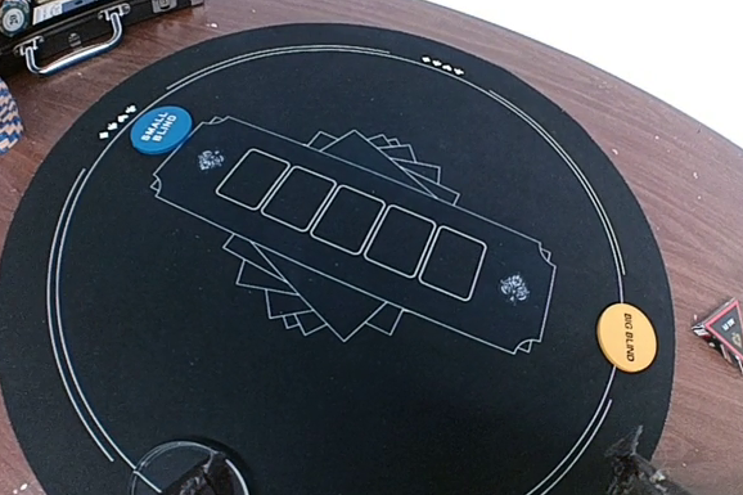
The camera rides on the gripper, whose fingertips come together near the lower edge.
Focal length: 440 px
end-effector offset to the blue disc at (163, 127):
left by 18.6 centimeters; up by 6.0 centimeters; forward by 22.7 centimeters
